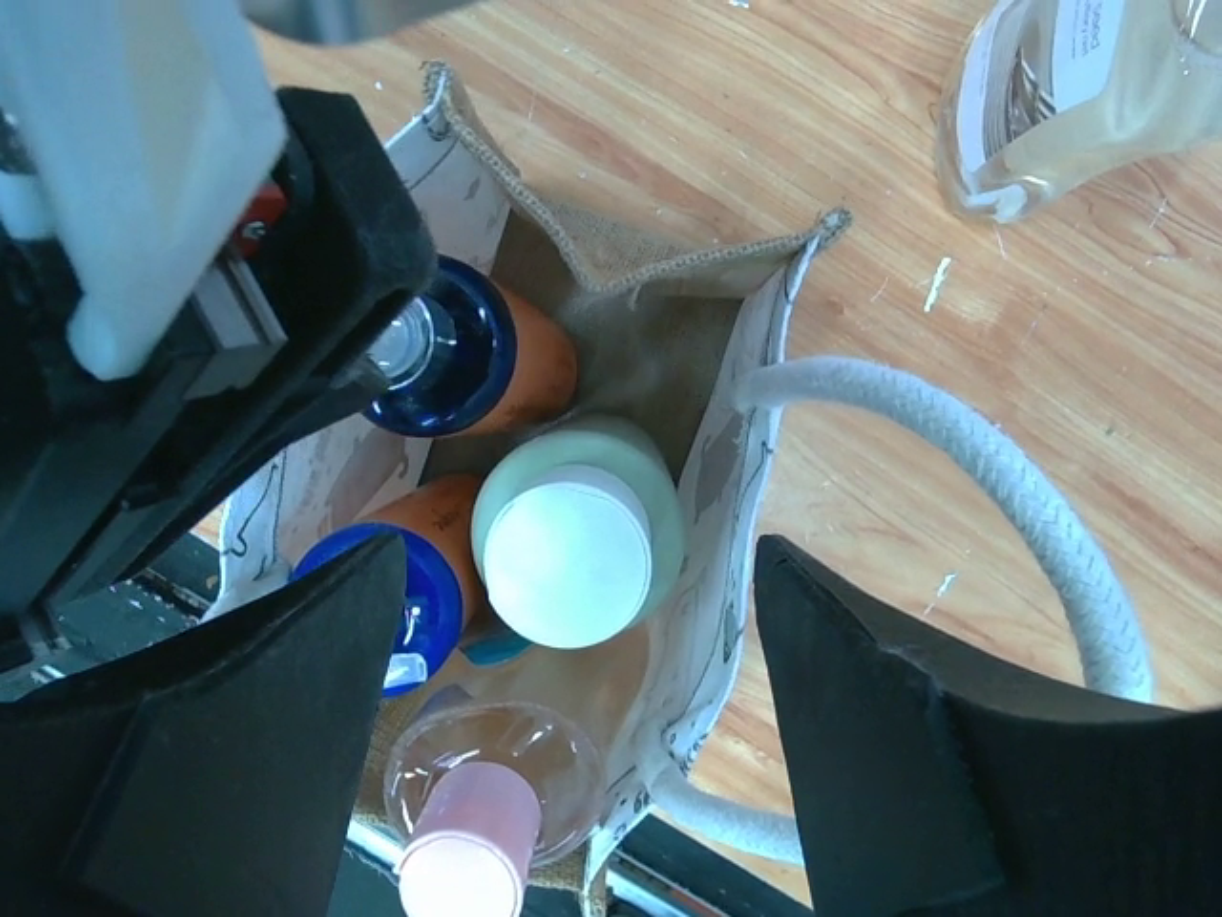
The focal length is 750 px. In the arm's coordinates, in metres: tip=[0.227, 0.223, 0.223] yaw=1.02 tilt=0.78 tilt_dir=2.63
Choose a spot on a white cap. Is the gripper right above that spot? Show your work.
White cap: at (566, 545)
Going straight down, the gripper lands at: (589, 508)
Gap right in the picture ≈ -0.007 m
Gap up in the picture ≈ -0.010 m
Picture right, in the arm's axes = (cos(yaw), sin(yaw)) = (cos(1.02), sin(1.02)) = (0.523, 0.852)
Picture up, in the arm's axes = (-sin(yaw), cos(yaw)) = (-0.852, 0.523)
Move = gap right × picture right + gap up × picture up = -0.007 × (0.523, 0.852) + (-0.010) × (-0.852, 0.523) = (0.005, -0.011) m
New position = tip + move = (0.227, 0.223) + (0.005, -0.011) = (0.232, 0.212) m
Distance to move = √(0.005² + (-0.011)²) = 0.012 m
Lined up (within 0.02 m)? 0.012 < 0.02, so yes
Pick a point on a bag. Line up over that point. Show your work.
Bag: at (676, 325)
Going straight down, the gripper lands at: (589, 508)
Gap right in the picture ≈ 0.031 m
Gap up in the picture ≈ 0.062 m
Picture right, in the arm's axes = (cos(yaw), sin(yaw)) = (cos(1.02), sin(1.02)) = (0.523, 0.852)
Picture up, in the arm's axes = (-sin(yaw), cos(yaw)) = (-0.852, 0.523)
Move = gap right × picture right + gap up × picture up = 0.031 × (0.523, 0.852) + 0.062 × (-0.852, 0.523) = (-0.037, 0.059) m
New position = tip + move = (0.227, 0.223) + (-0.037, 0.059) = (0.190, 0.282) m
Distance to move = √((-0.037)² + 0.059²) = 0.070 m
Lined up before moving (within 0.02 m)? 0.070 ≥ 0.02, so no
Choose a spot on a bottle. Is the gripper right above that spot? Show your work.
Bottle: at (1066, 90)
Going straight down, the gripper lands at: (589, 508)
Gap right in the picture ≈ 0.150 m
Gap up in the picture ≈ 0.127 m
Picture right, in the arm's axes = (cos(yaw), sin(yaw)) = (cos(1.02), sin(1.02)) = (0.523, 0.852)
Picture up, in the arm's axes = (-sin(yaw), cos(yaw)) = (-0.852, 0.523)
Move = gap right × picture right + gap up × picture up = 0.150 × (0.523, 0.852) + 0.127 × (-0.852, 0.523) = (-0.030, 0.194) m
New position = tip + move = (0.227, 0.223) + (-0.030, 0.194) = (0.197, 0.417) m
Distance to move = √((-0.030)² + 0.194²) = 0.196 m
Lined up (within 0.02 m)? 0.196 ≥ 0.02, so no
